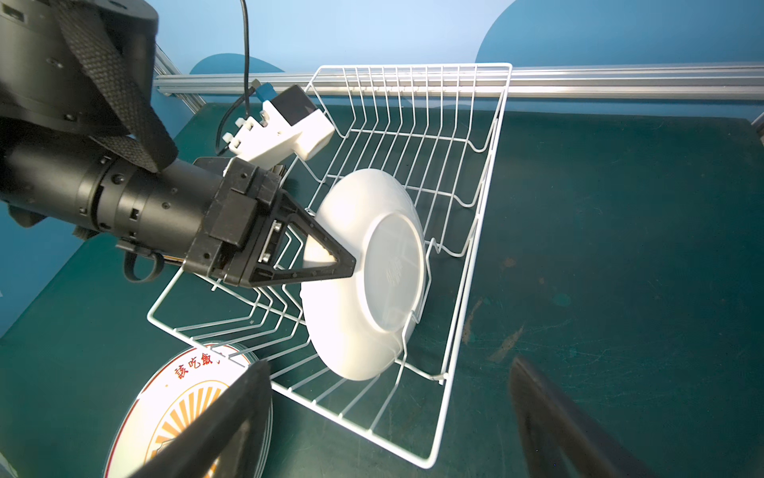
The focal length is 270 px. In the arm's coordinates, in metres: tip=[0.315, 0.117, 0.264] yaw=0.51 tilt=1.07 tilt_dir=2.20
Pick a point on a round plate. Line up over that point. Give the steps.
Round plate: pixel (359, 311)
Going straight down, the gripper lands at: (430, 407)
Error right in the image ≈ -0.049 m
Error up in the image ≈ 0.063 m
Image right, in the arm's axes = (cos(yaw), sin(yaw)) = (cos(0.51), sin(0.51)) = (0.873, 0.488)
Image up, in the arm's axes = (-sin(yaw), cos(yaw)) = (-0.488, 0.873)
Move = error right × image right + error up × image up = -0.049 × (0.873, 0.488) + 0.063 × (-0.488, 0.873) = (-0.074, 0.031) m
Goal = tip + move = (0.315, 0.117) + (-0.074, 0.031) = (0.241, 0.148) m
Length of the move = √((-0.074)² + 0.031²) = 0.080 m
Lined up to begin with (within 0.02 m)? 0.080 ≥ 0.02, so no
